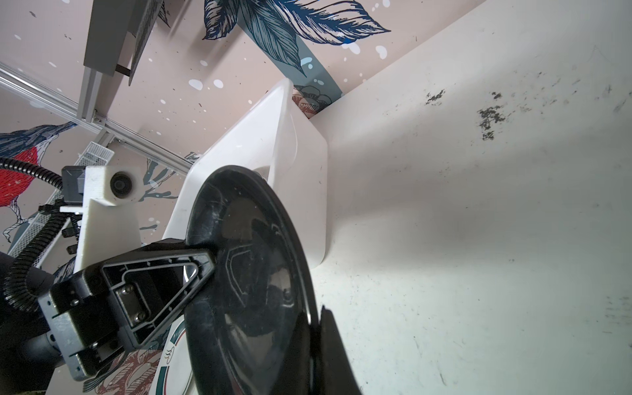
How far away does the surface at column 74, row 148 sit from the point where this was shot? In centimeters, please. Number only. 63.3
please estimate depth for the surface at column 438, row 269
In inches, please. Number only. 9.7
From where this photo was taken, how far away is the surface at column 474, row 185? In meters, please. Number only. 0.256
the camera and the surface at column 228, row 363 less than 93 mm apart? Nope.
